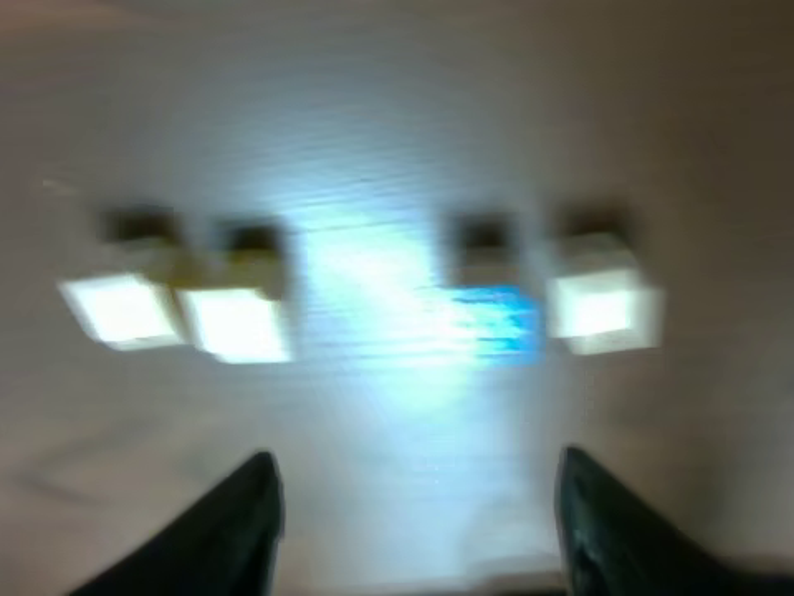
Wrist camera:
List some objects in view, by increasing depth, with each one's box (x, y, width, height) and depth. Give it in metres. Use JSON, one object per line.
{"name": "white block", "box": [549, 238, 111, 116], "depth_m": 0.202}
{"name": "white block", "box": [180, 288, 111, 75], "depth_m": 0.203}
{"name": "white block", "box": [60, 273, 124, 78], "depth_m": 0.213}
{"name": "blue block", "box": [452, 286, 87, 72], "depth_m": 0.214}

